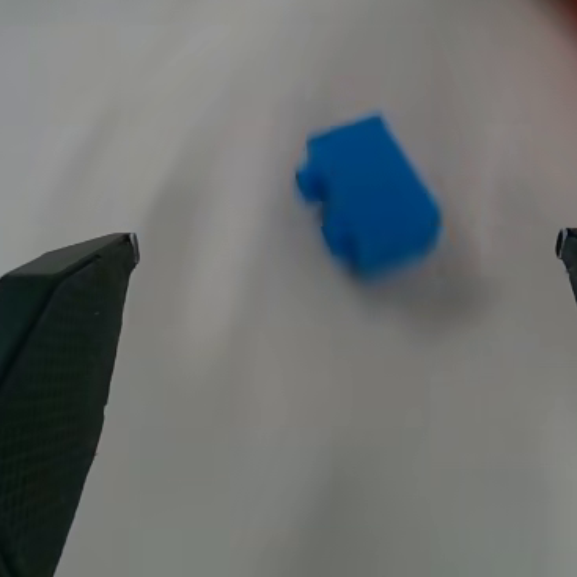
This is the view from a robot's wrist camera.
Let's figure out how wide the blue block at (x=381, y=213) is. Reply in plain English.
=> The blue block at (x=381, y=213): about 2.4 centimetres.
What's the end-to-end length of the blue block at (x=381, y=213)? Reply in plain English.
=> About 3.6 centimetres, I think.
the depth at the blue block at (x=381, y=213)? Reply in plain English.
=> Looks like 14.2 centimetres.
